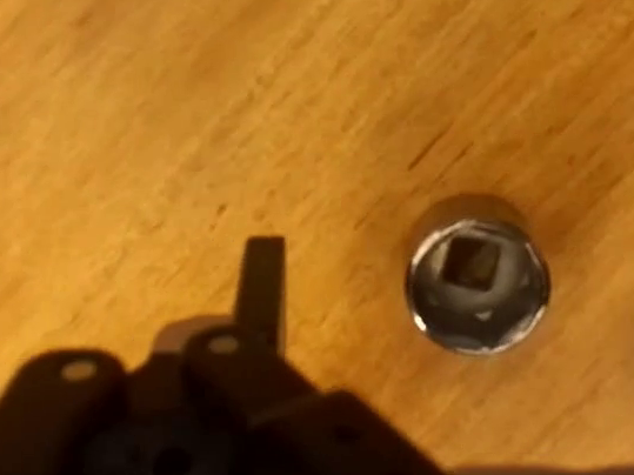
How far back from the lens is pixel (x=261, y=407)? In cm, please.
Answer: 10.3
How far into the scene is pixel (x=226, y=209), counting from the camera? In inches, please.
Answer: 7.8
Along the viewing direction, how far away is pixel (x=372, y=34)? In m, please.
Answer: 0.184
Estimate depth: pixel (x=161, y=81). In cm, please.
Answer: 19.3
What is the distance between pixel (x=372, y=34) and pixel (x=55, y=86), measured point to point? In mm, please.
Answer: 74
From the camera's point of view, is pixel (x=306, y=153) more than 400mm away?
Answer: nope
